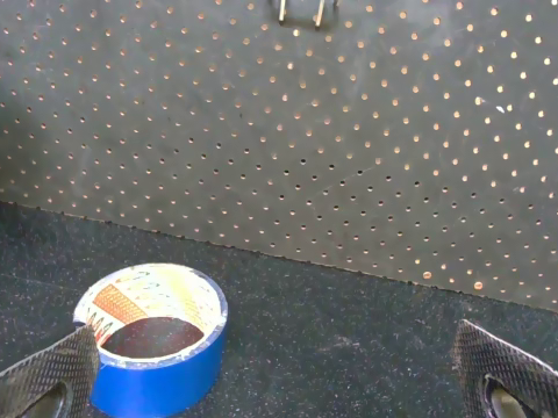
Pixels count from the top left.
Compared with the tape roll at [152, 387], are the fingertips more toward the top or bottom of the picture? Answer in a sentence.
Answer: The fingertips are closer to the top edge than the tape roll at [152, 387].
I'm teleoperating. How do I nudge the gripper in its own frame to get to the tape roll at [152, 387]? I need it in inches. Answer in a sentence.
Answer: Move the gripper 2.8 in to the left, 4.5 in down and 2.6 in forward.
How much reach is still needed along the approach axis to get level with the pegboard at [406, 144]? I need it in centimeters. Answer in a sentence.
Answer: The pegboard at [406, 144] lies ahead of the gripper tips, along the gripper axis, by 24.1 cm.
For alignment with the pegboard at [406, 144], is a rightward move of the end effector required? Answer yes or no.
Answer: Yes
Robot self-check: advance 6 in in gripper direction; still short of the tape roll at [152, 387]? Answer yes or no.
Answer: No
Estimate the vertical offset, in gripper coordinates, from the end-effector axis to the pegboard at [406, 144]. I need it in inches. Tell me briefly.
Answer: You'd move 1.1 in down.
